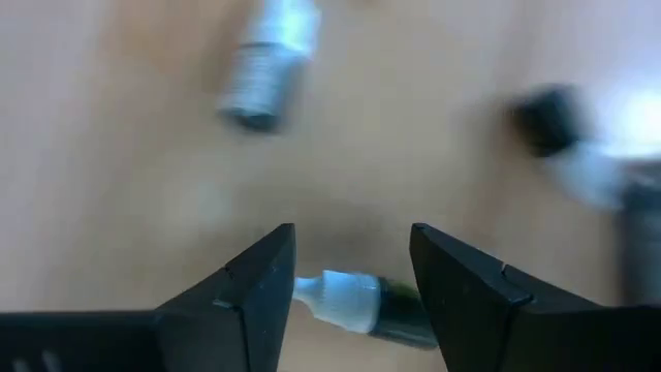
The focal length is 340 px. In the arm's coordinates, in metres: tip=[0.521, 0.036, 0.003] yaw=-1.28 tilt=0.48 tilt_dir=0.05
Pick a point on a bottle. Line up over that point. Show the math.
Bottle: at (364, 303)
Spot straight below the gripper: (358, 242)
Gap right in the image ~ -0.002 m
Gap up in the image ~ -0.016 m
Image right, in the arm's axes = (cos(yaw), sin(yaw)) = (cos(-1.28), sin(-1.28)) = (0.287, -0.958)
Image up, in the arm's axes = (-sin(yaw), cos(yaw)) = (0.958, 0.287)
Move = gap right * image right + gap up * image up = -0.002 * (0.287, -0.958) + (-0.016) * (0.958, 0.287) = (-0.016, -0.003) m
Target = tip + move = (0.521, 0.036) + (-0.016, -0.003) = (0.505, 0.033) m
Length of the move = sqrt((-0.016)**2 + (-0.003)**2) = 0.016 m
Lined up before the move (within 0.02 m)? 0.016 < 0.02, so yes
